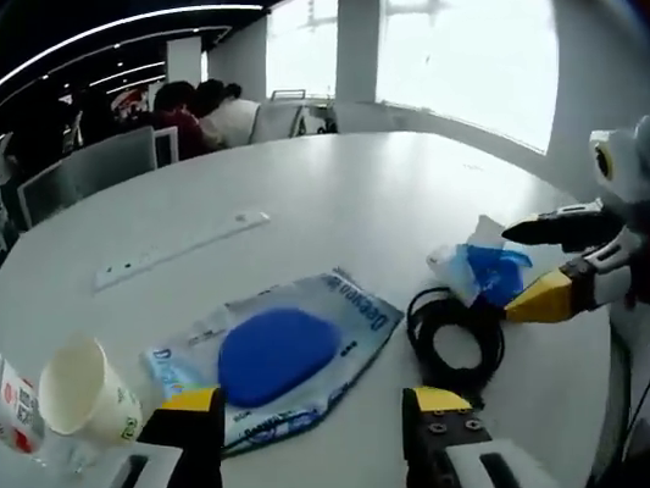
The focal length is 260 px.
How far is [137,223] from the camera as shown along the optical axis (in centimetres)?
42.2

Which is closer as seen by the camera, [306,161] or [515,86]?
[306,161]

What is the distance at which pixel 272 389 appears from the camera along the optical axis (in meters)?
0.169

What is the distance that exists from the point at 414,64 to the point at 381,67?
382mm

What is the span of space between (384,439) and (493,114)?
2181 millimetres

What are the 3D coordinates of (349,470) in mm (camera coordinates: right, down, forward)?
(16, 154, 126)

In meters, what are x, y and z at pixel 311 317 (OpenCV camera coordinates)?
(-0.012, 0.066, 0.226)

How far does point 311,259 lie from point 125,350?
0.249 metres

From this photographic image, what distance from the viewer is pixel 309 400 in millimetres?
166

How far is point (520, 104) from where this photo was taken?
127.2 centimetres

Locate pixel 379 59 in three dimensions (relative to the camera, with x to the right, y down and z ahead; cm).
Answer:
(52.8, -186.4, 205.5)

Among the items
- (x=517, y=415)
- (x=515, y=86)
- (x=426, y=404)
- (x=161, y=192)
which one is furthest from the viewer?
(x=515, y=86)

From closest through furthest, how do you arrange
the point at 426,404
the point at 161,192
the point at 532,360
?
the point at 426,404 → the point at 532,360 → the point at 161,192

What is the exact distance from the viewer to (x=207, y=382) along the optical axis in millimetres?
174

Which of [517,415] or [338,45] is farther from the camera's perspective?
[338,45]

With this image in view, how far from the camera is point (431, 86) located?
181.7 cm

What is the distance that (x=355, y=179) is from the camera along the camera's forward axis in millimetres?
519

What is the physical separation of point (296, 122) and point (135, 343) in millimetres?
1489

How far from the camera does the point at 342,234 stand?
356mm

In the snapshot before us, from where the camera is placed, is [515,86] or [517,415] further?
[515,86]

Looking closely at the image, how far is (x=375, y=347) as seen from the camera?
20.4 centimetres

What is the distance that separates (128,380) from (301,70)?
357.1 centimetres

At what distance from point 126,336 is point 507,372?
0.401m
